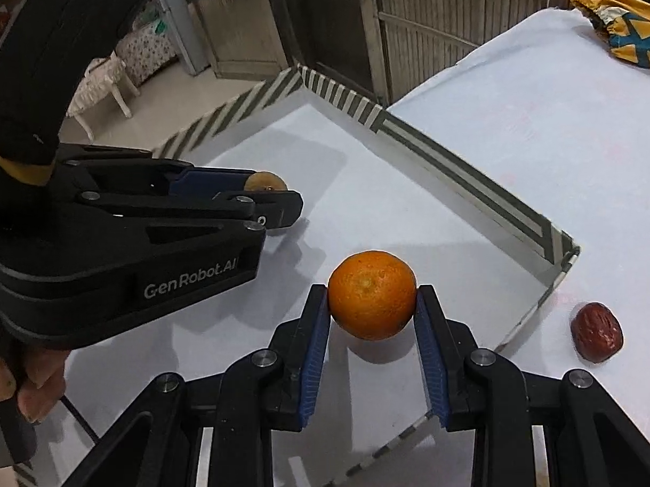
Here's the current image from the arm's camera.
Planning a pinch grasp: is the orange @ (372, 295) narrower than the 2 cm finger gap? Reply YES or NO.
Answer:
NO
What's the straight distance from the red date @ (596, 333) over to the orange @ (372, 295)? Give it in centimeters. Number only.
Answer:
9.8
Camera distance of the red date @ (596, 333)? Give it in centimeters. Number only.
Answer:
10.7
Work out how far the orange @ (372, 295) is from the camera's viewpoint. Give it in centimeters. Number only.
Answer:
10.7
